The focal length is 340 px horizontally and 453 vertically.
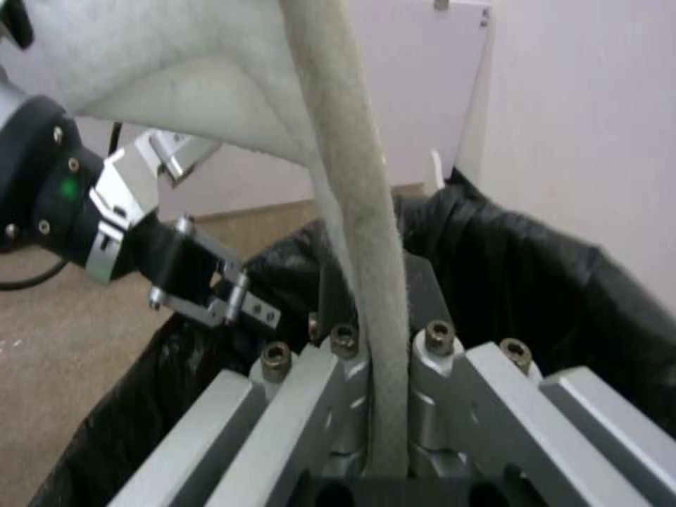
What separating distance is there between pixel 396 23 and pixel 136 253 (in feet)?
2.718

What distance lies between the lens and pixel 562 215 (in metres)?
0.843

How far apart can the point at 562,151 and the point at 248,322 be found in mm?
863

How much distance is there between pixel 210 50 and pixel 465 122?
1.105m

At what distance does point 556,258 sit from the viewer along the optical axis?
15.6cm

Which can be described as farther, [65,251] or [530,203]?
[530,203]

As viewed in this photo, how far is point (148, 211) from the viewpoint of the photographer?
19.5 centimetres

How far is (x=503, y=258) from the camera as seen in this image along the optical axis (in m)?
0.181

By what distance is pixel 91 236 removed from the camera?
0.603ft

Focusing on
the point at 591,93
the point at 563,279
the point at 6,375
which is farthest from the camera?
the point at 591,93

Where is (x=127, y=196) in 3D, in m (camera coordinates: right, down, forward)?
(-0.118, -0.023, 0.189)

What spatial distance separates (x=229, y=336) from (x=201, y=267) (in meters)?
0.047

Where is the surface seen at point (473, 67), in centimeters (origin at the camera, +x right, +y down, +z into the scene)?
(39.0, -40.6, 100.4)

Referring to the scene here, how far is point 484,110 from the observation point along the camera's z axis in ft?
3.316

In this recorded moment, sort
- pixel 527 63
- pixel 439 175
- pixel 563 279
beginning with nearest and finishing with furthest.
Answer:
pixel 563 279 → pixel 527 63 → pixel 439 175

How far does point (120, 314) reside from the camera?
680mm

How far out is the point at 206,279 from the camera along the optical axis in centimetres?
20.7

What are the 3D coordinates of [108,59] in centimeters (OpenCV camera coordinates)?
(-5.8, -3.7, 8.6)

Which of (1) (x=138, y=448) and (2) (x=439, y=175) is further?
(2) (x=439, y=175)

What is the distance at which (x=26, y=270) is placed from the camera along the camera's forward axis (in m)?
0.710

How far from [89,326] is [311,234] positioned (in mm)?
631

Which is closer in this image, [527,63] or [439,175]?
[527,63]

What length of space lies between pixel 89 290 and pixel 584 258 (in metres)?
0.840
